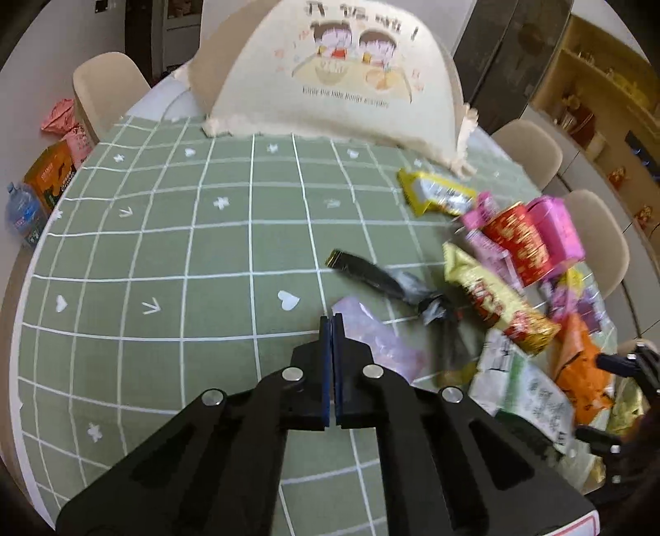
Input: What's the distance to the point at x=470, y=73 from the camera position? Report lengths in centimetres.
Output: 115.9 cm.
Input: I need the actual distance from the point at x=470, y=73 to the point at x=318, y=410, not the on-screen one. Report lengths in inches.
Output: 78.8 in.
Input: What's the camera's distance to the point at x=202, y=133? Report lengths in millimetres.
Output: 260 mm.
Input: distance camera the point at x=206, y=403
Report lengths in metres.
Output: 0.058 m.
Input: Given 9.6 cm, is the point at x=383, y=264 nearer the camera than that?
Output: No.
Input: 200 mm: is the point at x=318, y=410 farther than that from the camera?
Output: No.
